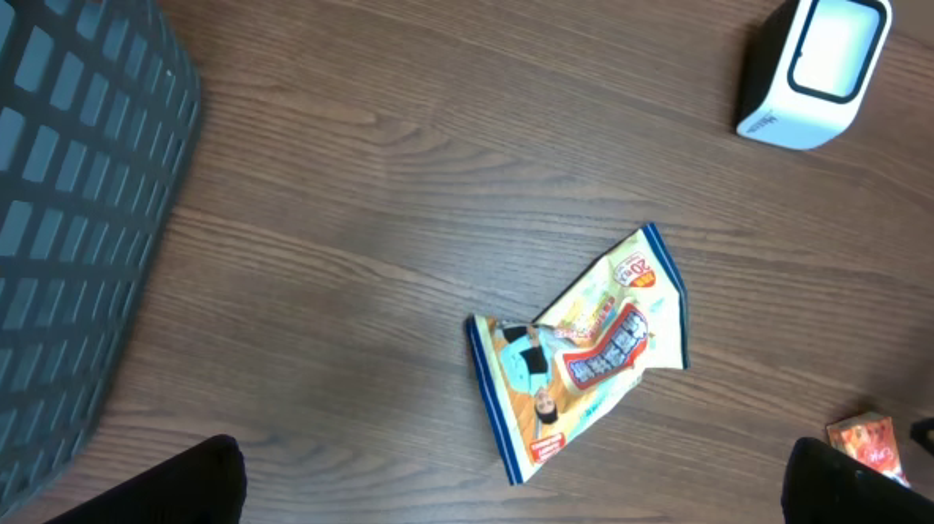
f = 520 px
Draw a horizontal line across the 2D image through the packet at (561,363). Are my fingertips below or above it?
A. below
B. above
A

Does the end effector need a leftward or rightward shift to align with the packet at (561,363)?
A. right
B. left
A

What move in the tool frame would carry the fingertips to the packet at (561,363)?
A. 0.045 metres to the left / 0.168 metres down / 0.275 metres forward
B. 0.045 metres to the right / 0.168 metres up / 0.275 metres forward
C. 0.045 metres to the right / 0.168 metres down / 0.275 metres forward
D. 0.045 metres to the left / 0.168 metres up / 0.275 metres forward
C

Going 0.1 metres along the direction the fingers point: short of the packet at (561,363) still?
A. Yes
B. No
A

